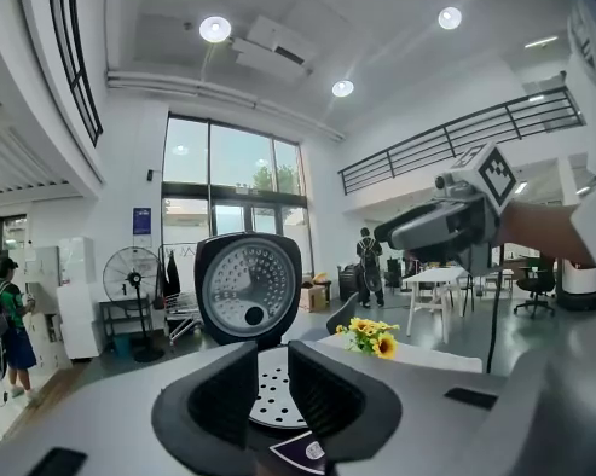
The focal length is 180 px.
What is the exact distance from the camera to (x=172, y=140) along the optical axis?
3.054m

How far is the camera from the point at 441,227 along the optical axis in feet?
0.595

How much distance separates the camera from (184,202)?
10.056 ft

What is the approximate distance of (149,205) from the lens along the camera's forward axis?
2.458 m

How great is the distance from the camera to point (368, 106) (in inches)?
186.86

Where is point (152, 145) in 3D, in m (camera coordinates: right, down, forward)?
(-2.629, -1.812, 2.615)

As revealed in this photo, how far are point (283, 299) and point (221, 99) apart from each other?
4.747 m

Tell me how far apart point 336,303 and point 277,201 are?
2862mm

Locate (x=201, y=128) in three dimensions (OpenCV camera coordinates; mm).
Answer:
(-2118, -2561, 3518)

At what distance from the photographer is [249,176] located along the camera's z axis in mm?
4139

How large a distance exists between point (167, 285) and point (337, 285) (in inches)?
158.05

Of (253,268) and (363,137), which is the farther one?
(363,137)

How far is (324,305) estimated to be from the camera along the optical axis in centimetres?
388.2

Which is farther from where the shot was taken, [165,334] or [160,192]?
[160,192]

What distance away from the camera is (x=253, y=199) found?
4083 millimetres

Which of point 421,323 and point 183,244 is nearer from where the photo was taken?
point 421,323

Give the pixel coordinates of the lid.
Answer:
[246, 286]

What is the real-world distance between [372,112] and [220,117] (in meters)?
4.238
